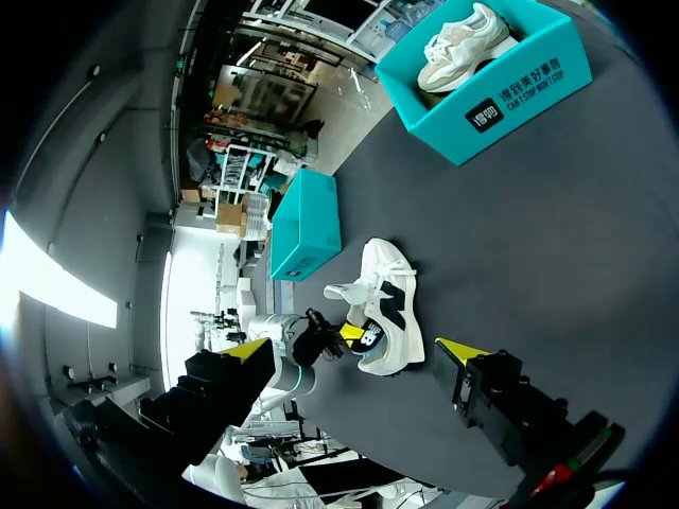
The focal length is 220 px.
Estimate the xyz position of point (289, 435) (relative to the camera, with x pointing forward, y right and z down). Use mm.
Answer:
(1736, -686, 1827)

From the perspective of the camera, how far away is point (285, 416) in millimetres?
1883

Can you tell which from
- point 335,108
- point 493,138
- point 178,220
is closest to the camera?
point 493,138

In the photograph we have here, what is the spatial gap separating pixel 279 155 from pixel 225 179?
1186 mm

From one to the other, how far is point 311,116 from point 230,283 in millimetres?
3888

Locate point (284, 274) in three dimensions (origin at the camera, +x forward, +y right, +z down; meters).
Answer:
(0.849, -0.275, 0.051)

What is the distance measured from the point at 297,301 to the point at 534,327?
923 millimetres

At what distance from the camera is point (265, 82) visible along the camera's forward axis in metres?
3.423

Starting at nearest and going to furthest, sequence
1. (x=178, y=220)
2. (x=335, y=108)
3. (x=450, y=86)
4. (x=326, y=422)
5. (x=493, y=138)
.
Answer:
(x=493, y=138) < (x=450, y=86) < (x=326, y=422) < (x=335, y=108) < (x=178, y=220)

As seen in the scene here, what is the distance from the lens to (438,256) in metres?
0.395

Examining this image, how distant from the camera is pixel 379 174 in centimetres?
57.0

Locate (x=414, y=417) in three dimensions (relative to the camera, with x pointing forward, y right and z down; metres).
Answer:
(0.379, 0.128, 0.334)

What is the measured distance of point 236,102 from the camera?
354.2cm

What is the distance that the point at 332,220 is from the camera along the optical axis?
71.1 cm

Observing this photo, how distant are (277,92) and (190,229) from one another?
3682mm

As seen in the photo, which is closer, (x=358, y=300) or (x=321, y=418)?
(x=358, y=300)

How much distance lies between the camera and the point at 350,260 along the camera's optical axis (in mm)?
648

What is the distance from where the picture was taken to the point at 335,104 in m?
2.895

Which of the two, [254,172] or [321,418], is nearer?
[321,418]

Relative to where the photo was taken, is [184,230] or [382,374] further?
[184,230]

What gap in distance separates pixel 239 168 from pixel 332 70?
2759 mm

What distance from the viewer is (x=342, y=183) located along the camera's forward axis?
29.05 inches

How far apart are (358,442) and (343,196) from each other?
2.632 ft
